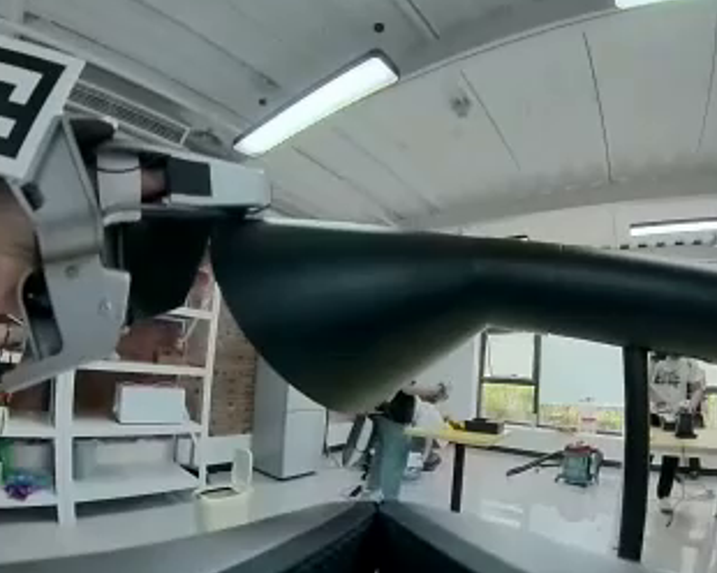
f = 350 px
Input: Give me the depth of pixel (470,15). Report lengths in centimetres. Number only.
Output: 137.5
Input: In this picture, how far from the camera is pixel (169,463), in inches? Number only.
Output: 90.1
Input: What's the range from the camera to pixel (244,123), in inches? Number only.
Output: 88.9
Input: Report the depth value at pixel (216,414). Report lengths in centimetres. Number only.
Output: 272.1
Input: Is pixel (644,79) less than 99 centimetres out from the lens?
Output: nope
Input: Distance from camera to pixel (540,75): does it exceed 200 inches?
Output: nope
